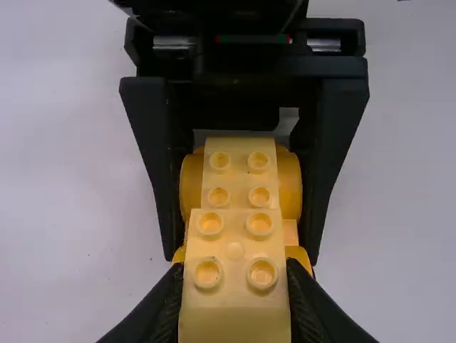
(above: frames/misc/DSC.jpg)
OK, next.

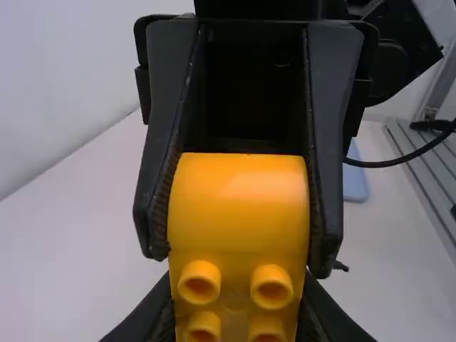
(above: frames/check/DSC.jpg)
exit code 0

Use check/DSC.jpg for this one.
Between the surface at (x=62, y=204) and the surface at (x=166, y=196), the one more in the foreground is the surface at (x=166, y=196).
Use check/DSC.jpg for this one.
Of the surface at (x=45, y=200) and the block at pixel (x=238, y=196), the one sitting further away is the surface at (x=45, y=200).
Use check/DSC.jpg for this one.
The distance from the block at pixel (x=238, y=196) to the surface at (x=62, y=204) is 45.0 centimetres.
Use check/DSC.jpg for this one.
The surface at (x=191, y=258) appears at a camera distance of 6.5 centimetres.
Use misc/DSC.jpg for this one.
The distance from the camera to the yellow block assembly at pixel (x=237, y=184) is 11.3 centimetres.
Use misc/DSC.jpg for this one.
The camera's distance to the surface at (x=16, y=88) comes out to 20.9 centimetres.
